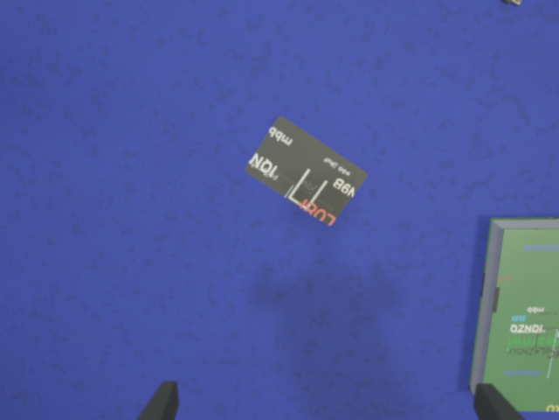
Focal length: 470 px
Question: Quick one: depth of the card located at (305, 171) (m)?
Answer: 0.381m or so.

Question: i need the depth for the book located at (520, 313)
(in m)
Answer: Maybe 0.386m.

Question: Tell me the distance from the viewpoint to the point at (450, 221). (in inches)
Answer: Roughly 15.4in from the viewpoint.

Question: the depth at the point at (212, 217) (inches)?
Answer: It's 15.6in away.

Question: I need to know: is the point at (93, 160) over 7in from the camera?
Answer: yes

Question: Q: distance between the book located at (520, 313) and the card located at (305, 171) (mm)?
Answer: The distance is about 211mm.

